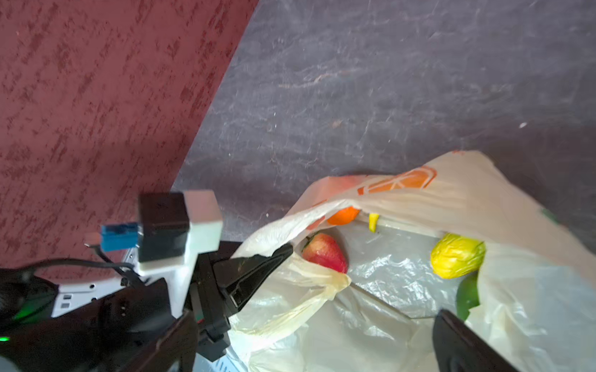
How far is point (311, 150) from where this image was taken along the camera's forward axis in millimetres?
468

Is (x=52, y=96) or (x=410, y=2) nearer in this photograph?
(x=410, y=2)

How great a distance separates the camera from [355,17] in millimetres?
489

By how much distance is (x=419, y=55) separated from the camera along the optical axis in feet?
1.307

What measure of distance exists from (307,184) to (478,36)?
348 mm

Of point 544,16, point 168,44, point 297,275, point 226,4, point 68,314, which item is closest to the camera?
point 68,314

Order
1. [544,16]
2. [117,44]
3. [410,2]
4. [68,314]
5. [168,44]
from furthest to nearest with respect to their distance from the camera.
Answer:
1. [168,44]
2. [117,44]
3. [410,2]
4. [544,16]
5. [68,314]

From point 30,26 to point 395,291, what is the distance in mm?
740

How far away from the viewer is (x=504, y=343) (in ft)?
0.580

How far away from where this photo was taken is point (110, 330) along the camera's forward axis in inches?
7.38

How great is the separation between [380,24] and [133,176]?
0.678 m

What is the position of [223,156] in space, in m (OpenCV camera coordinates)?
(-0.177, -0.066, 0.598)

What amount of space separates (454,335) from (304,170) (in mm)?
399

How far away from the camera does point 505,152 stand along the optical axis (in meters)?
0.304

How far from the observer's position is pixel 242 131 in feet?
1.919

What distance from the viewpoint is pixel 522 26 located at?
1.076 feet

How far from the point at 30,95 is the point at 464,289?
77.1 cm

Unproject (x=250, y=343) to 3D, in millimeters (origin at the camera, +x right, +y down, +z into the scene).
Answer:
(-48, 152, 252)

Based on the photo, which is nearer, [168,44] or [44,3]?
[44,3]

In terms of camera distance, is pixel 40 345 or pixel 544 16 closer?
pixel 40 345

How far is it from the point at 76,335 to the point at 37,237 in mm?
581

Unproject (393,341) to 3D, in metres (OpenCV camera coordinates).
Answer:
(0.123, 0.188, 0.304)

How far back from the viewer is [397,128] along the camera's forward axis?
0.390 metres
